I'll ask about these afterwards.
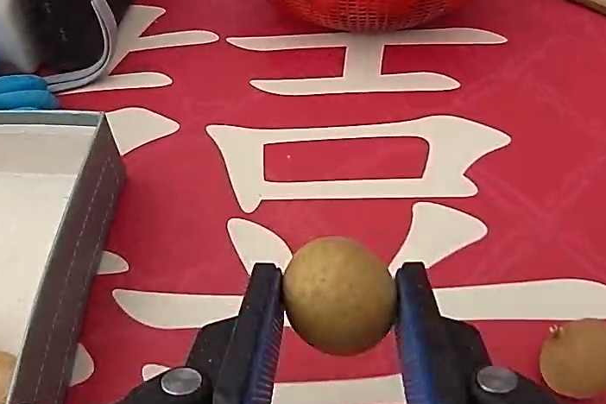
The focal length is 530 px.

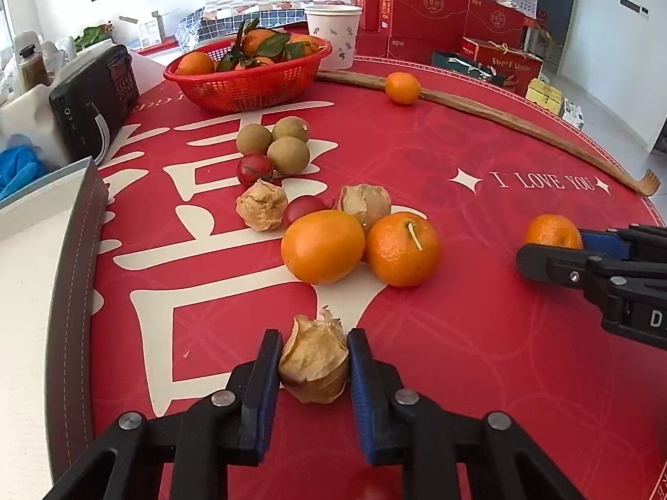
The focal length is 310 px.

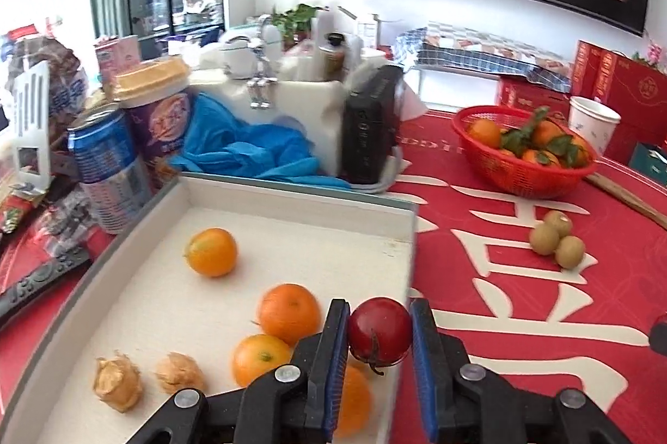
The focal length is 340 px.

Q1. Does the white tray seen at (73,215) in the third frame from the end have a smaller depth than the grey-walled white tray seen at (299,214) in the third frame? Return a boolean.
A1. True

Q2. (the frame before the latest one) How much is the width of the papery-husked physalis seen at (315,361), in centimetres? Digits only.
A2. 2.3

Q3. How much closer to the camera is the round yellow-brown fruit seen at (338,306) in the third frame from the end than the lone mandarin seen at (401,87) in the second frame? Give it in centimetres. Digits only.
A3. 14.4

